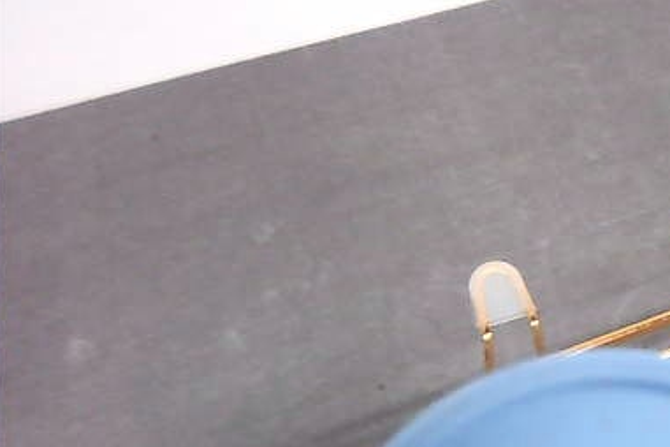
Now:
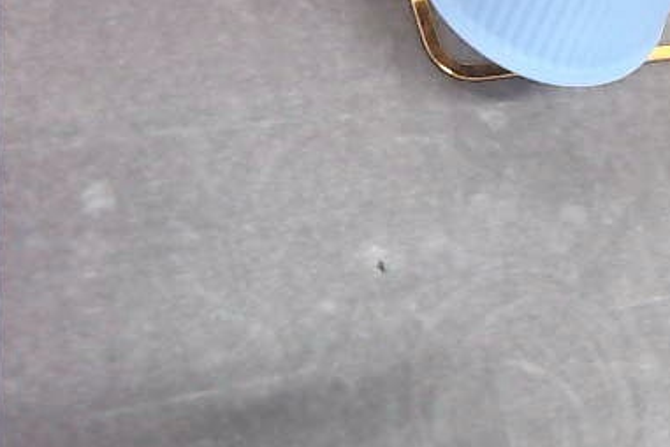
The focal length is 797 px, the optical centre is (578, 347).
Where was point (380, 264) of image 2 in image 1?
out of view
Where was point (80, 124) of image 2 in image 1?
out of view
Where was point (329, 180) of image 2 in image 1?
out of view
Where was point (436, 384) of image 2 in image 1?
out of view
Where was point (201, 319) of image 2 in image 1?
out of view
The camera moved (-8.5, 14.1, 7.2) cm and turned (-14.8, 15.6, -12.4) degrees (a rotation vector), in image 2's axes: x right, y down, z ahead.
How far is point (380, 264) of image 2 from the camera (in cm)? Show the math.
Same point in image 1: out of view, so can't triangulate
Depth ~ 25.6 cm
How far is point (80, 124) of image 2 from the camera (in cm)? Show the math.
Same point in image 1: out of view, so can't triangulate
Depth ~ 23.4 cm
